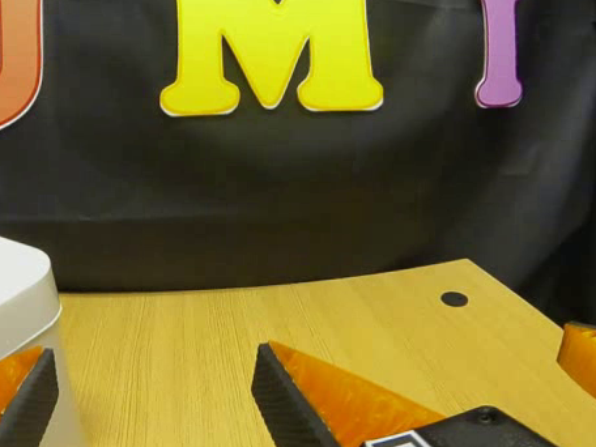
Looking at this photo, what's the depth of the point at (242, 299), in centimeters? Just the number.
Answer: 68.1
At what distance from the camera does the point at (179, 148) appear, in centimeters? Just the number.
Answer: 54.8
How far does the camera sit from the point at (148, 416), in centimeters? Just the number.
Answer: 42.8
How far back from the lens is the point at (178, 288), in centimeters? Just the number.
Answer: 64.9
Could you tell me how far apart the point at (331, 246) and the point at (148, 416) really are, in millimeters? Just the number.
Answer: 406
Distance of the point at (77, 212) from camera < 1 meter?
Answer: Yes
